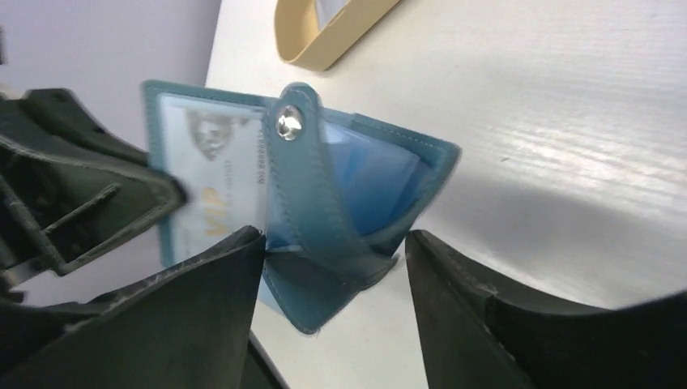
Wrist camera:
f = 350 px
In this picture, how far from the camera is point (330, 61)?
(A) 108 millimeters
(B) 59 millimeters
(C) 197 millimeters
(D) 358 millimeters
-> (D)
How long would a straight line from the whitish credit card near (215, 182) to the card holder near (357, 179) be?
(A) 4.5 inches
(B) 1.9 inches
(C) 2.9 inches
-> (C)
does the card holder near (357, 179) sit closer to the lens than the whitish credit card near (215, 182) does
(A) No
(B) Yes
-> (B)
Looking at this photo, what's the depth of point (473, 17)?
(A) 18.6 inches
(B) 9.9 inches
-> (B)
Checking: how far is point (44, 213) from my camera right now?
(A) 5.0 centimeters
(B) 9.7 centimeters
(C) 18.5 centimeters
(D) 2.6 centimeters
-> (C)
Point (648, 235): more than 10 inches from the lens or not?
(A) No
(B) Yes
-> (A)
